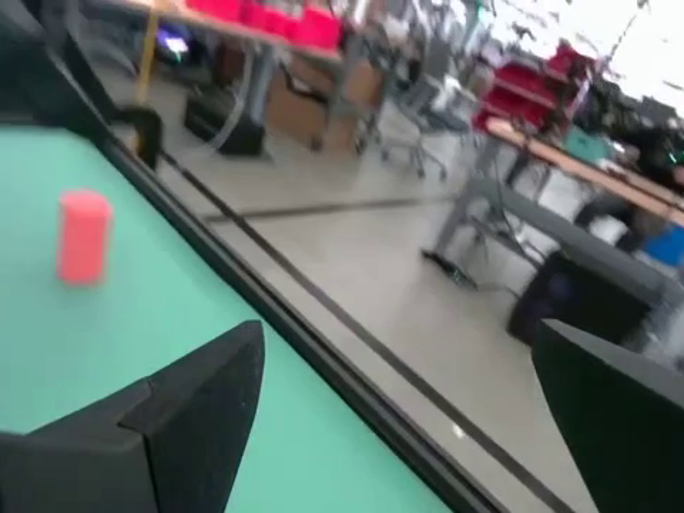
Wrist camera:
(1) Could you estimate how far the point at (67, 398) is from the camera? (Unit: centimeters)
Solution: Approximately 25.4 centimeters.
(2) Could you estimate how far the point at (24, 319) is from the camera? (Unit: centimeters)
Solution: Approximately 28.6 centimeters.
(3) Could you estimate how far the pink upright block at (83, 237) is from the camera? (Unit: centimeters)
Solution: Approximately 31.3 centimeters.
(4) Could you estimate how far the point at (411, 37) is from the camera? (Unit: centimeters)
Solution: Approximately 341.2 centimeters.
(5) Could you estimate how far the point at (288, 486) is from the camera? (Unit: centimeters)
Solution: Approximately 25.5 centimeters.
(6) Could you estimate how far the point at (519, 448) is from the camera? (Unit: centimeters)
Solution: Approximately 161.7 centimeters.
